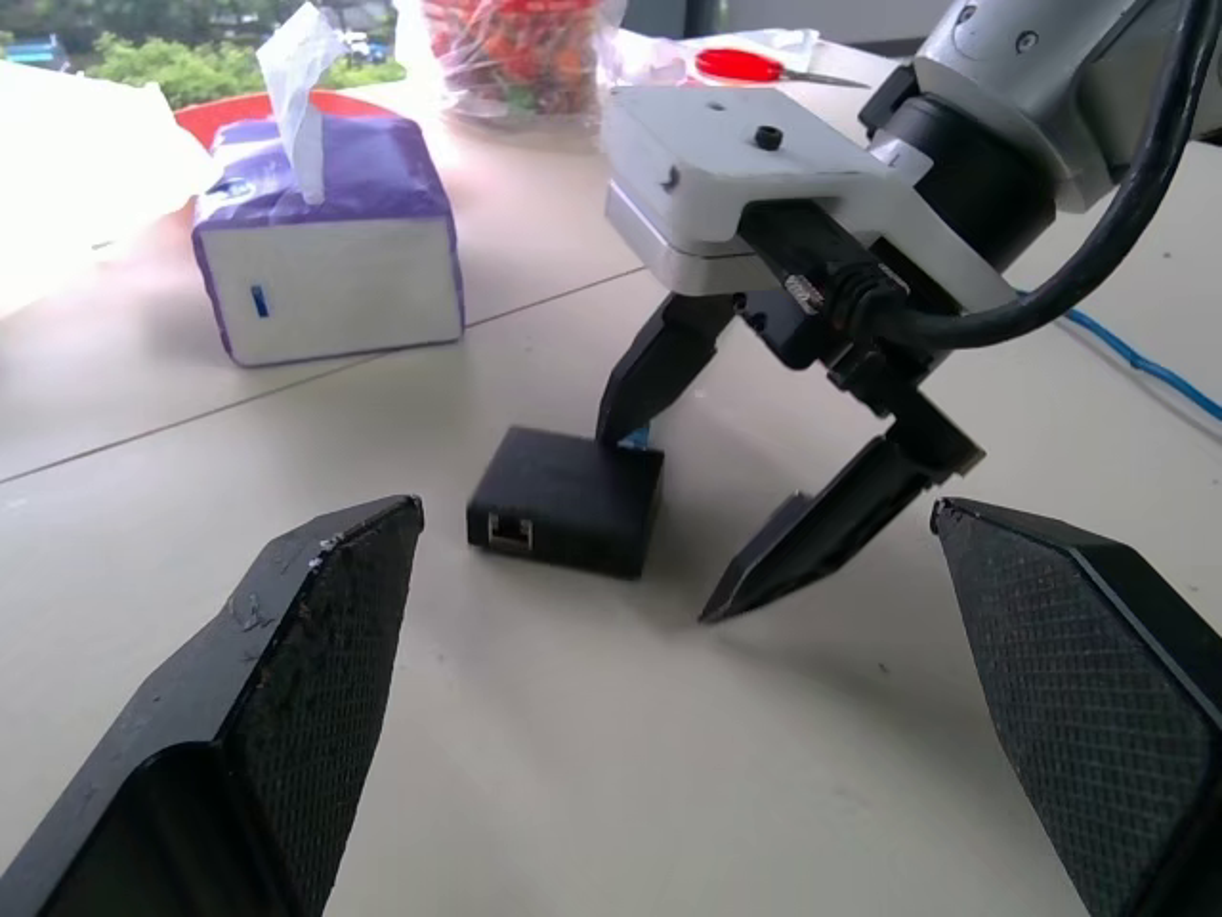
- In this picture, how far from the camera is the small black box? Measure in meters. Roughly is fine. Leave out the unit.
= 0.23
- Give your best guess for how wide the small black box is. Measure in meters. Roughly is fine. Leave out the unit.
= 0.05
